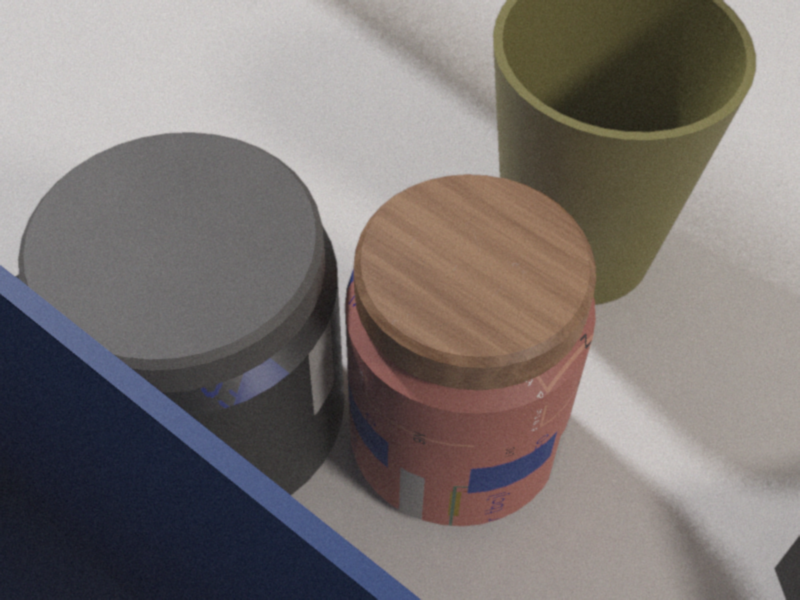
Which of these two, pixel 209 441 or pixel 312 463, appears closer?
pixel 209 441

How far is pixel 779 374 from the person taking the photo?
0.388 m

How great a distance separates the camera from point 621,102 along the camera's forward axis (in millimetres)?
398

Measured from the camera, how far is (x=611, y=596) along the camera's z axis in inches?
13.42

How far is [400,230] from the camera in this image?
0.978 ft

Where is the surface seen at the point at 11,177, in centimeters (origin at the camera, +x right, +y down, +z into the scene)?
(-15.3, -4.8, 43.6)

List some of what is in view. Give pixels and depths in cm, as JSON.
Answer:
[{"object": "cup", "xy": [618, 90], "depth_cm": 39.5}]

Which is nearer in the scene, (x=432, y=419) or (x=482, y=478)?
(x=432, y=419)

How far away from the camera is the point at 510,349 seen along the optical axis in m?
0.276

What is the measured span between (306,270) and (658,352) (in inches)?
6.12

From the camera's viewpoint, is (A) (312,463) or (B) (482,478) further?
(A) (312,463)

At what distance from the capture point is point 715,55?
14.08 inches

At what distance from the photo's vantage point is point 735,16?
0.347 meters

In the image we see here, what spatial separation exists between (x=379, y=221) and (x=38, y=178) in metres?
0.195

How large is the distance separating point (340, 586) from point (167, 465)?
43mm

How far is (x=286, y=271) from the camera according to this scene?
294mm

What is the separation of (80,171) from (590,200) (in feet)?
0.504

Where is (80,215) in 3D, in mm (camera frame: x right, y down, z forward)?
(-88, -23, 304)
